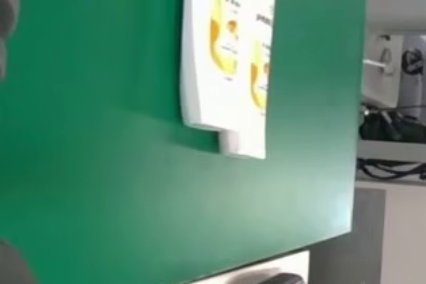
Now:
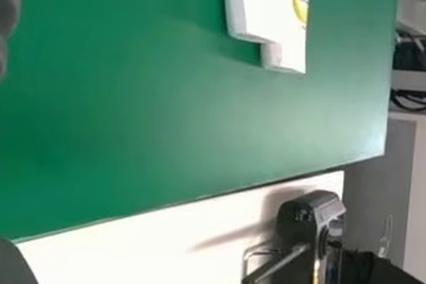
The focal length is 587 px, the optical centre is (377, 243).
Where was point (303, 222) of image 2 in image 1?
out of view
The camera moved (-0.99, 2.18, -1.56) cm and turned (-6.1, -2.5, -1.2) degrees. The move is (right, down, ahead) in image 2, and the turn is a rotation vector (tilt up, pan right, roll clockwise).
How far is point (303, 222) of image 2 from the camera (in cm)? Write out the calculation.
Same point in image 1: out of view, so can't triangulate
Depth by eye ≈ 58.1 cm
